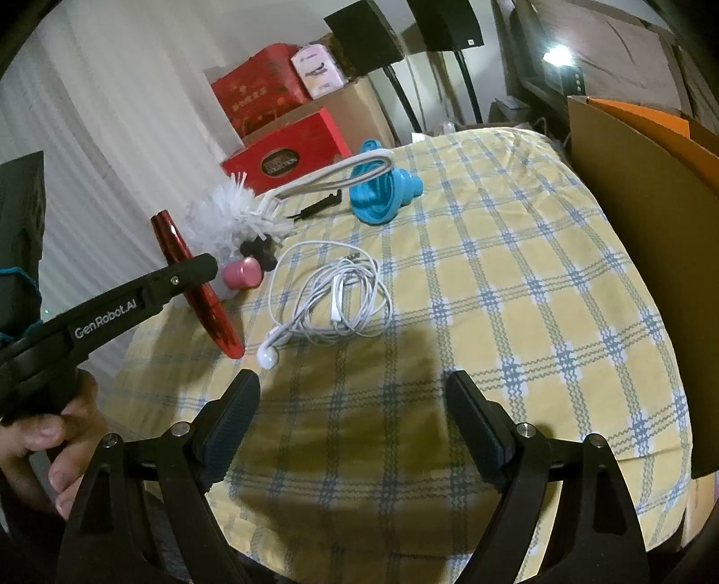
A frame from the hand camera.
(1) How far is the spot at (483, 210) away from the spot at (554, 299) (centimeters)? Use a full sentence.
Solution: distance from the spot at (483, 210) to the spot at (554, 299) is roughly 9.6 cm
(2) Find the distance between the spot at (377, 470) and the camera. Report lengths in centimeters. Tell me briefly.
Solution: The depth at the spot at (377, 470) is 10.5 cm.
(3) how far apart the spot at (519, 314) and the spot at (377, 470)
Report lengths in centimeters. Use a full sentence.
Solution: The distance of the spot at (519, 314) from the spot at (377, 470) is about 10.4 cm.
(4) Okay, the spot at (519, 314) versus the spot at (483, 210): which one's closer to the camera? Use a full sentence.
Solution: Of the spot at (519, 314) and the spot at (483, 210), the camera is closer to the spot at (519, 314).
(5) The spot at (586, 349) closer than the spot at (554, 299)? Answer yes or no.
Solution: Yes.
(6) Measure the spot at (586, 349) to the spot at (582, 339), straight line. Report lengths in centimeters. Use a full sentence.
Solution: The segment joining the spot at (586, 349) and the spot at (582, 339) has a length of 0.6 cm.
